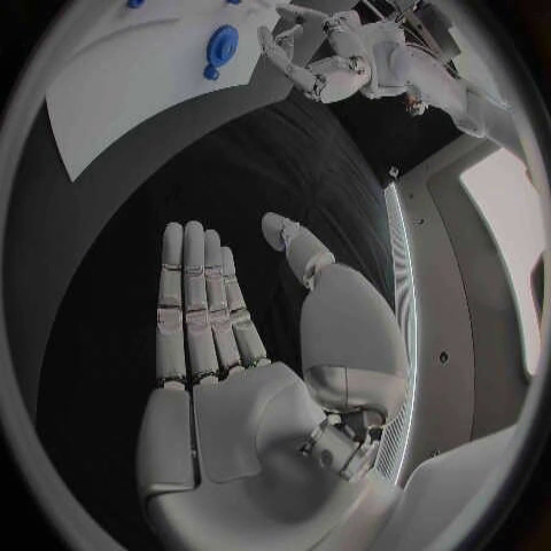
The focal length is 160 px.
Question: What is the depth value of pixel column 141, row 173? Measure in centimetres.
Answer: 19.6 cm

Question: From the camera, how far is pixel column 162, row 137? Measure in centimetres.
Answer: 18.8 cm

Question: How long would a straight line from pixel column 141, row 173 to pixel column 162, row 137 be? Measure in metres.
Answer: 0.064 m

